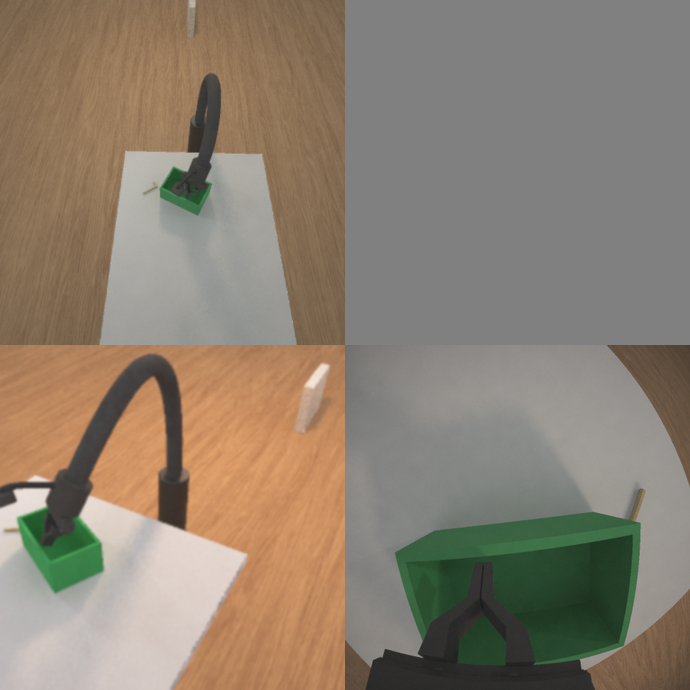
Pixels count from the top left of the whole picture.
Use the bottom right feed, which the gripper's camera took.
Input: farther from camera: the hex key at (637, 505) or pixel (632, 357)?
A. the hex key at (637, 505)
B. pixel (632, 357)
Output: B
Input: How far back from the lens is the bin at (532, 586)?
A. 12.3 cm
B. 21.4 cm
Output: B
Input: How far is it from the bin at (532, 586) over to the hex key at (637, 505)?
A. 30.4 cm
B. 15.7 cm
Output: B
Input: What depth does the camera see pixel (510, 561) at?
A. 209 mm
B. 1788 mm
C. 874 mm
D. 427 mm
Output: A
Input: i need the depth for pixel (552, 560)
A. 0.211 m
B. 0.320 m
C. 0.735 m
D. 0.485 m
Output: A
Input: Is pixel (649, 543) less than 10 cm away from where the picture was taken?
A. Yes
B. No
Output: B
